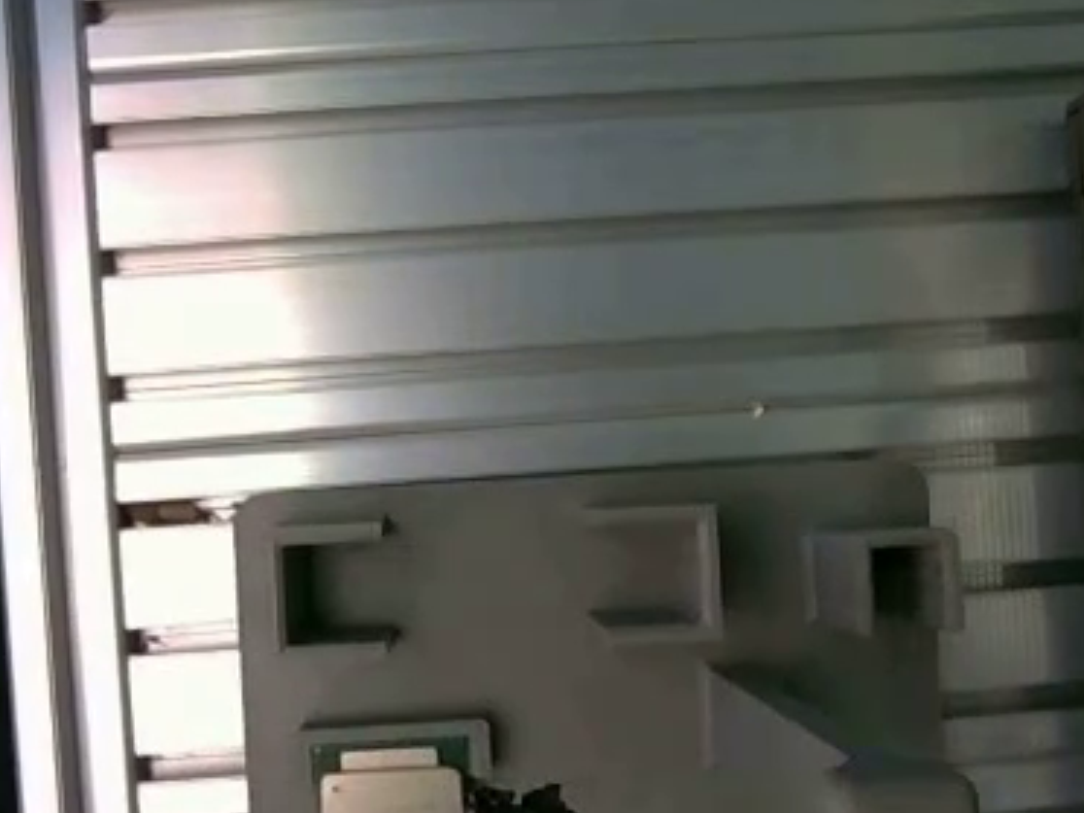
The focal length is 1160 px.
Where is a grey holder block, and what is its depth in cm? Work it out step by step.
Position in the image: (866, 575)
Opposite edges: (809, 584), (961, 578)
Size in the image = sqrt((961 - 809)^2 + (584 - 578)^2) = 152 px
Physical size: about 4.5 cm
Distance = focal length * physical size / size in the image = 1160 * 4.5 / 152 = 34.3 cm
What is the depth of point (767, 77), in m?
0.365
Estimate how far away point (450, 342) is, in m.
0.363
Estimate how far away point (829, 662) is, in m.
0.361
